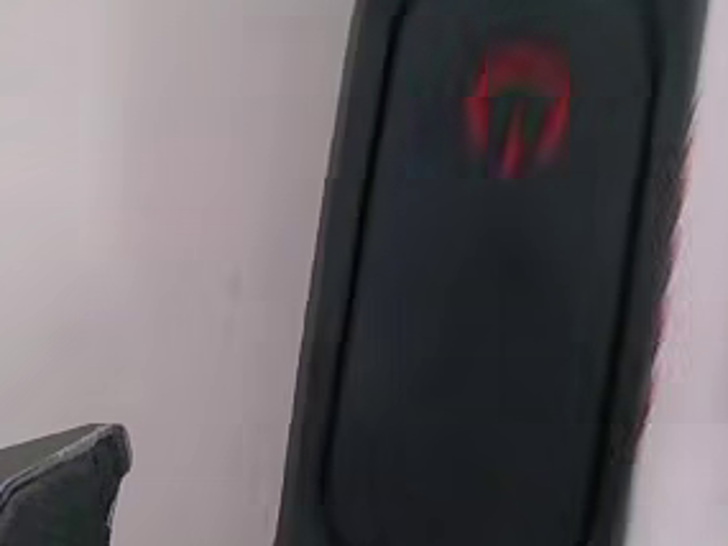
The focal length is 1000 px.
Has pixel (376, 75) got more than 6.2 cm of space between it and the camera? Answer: Yes
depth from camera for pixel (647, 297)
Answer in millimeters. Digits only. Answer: 90
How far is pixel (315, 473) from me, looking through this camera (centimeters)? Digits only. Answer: 9.1
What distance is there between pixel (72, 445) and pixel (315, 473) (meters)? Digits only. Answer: 0.022
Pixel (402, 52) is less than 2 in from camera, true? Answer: No
